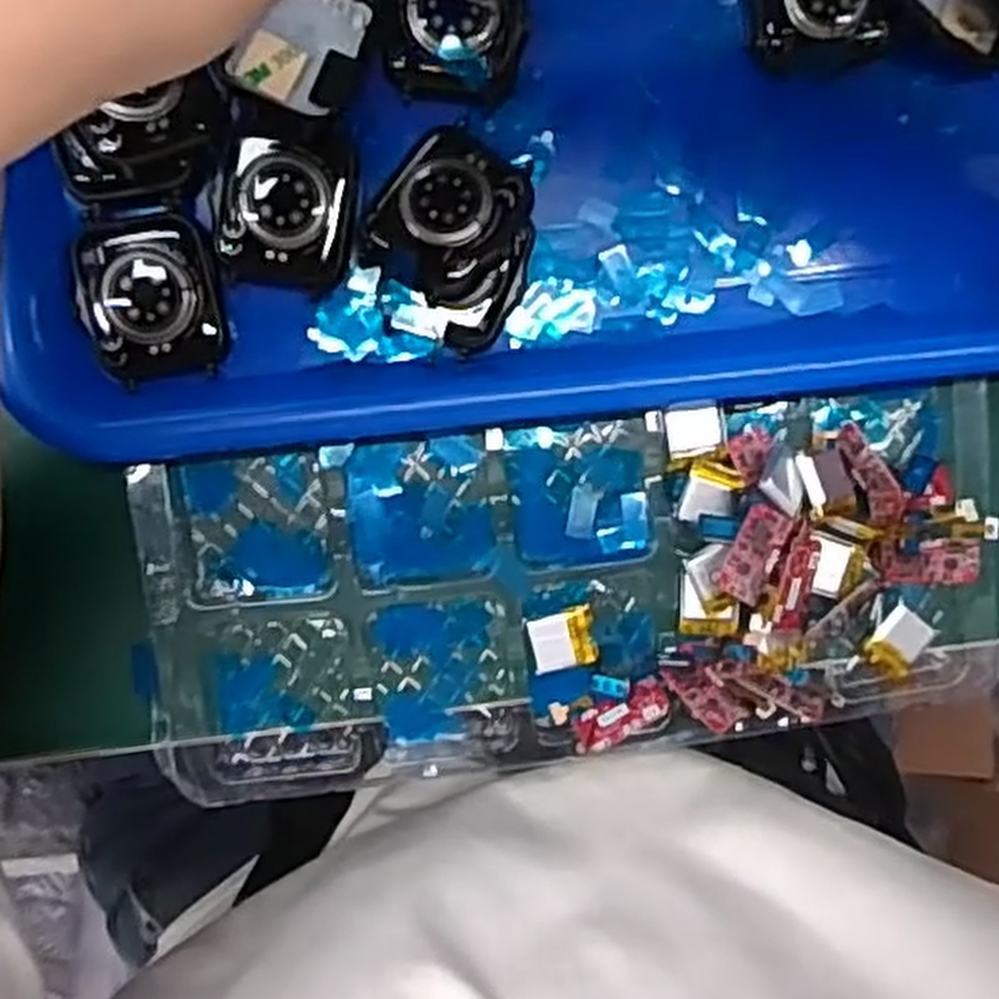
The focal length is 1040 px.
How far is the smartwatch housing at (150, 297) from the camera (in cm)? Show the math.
Edge pixels: (138, 216), (167, 378)
Physical size ≈ 4.5 cm
Size in the image = √((167 − 138)² + (378 − 216)²) = 165 px
Distance = focal length × physical size ÷ size in the image = 1040 × 4.5 ÷ 165 = 28.4 cm
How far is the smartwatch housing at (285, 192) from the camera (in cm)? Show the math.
Edge pixels: (284, 114), (285, 289)
Physical size ≈ 4.8 cm
Size in the image = √((285 − 284)² + (289 − 114)²) = 175 px
Distance = focal length × physical size ÷ size in the image = 1040 × 4.8 ÷ 175 = 28.5 cm
